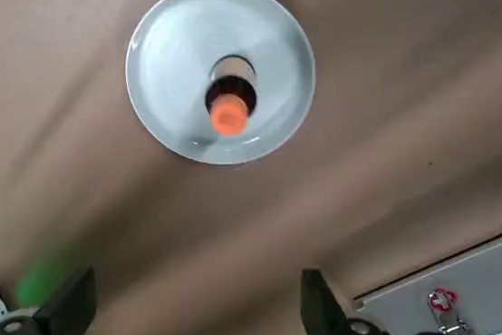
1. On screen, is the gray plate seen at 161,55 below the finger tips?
no
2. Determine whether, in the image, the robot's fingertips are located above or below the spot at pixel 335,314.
above
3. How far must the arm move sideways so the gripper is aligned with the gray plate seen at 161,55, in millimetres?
left 51
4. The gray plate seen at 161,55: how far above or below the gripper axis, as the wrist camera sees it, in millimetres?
up 127
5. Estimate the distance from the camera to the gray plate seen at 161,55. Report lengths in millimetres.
341
